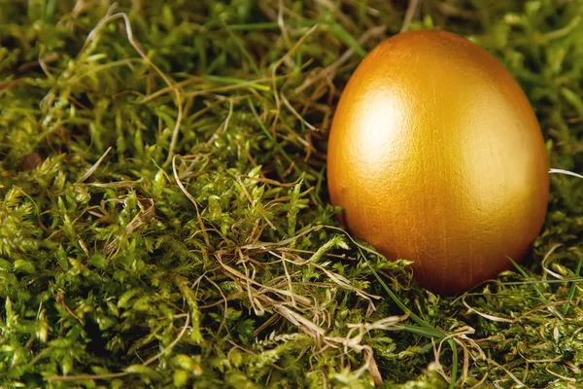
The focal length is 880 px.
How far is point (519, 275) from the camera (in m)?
0.183
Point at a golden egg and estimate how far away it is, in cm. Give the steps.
Location: (438, 159)
Edges: (394, 36), (481, 281)
Size in the image = sqrt((481 - 394)**2 + (281 - 36)**2) = 260 px
Actual size ~ 5.2 cm
Depth = focal length * actual size / size in the image = 880 * 5.2 / 260 = 17.6 cm
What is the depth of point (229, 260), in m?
0.177
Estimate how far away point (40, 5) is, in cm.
22.5
